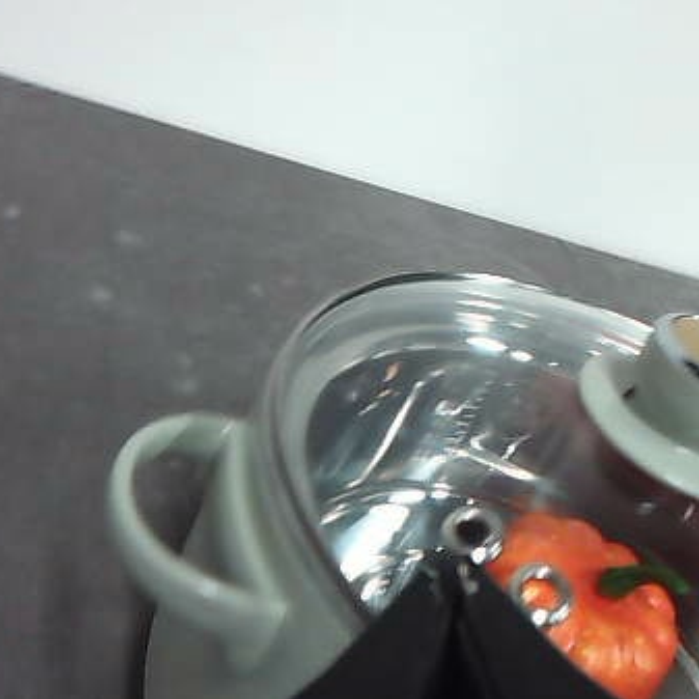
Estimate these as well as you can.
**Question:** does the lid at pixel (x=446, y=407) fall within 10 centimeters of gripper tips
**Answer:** No

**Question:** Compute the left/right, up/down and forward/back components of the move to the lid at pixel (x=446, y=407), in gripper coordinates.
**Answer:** 0.2 centimeters to the left; 6.0 centimeters down; 22.6 centimeters forward

